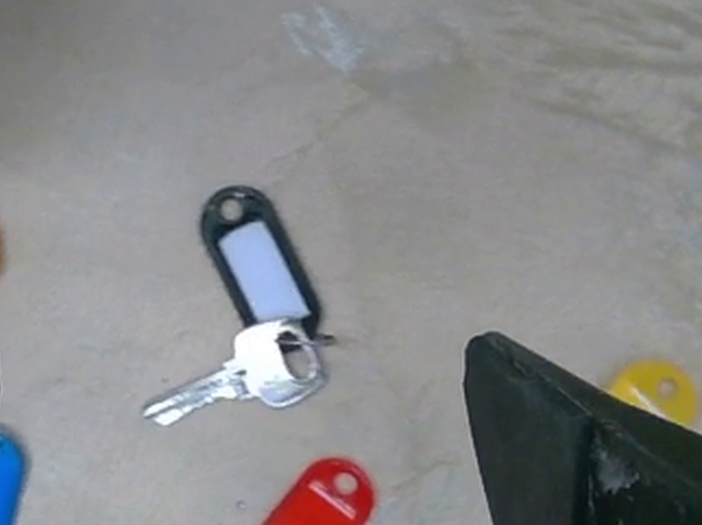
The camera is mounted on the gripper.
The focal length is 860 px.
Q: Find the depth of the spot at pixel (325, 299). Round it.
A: Somewhere near 24 centimetres.
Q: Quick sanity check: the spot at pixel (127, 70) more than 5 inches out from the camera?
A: Yes.
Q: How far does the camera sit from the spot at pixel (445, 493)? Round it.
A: 24 centimetres.
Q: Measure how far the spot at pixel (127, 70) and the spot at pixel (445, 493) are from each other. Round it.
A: Close to 15 centimetres.
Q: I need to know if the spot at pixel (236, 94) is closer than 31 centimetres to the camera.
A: Yes.
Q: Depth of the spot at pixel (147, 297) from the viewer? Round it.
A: 24 centimetres or so.
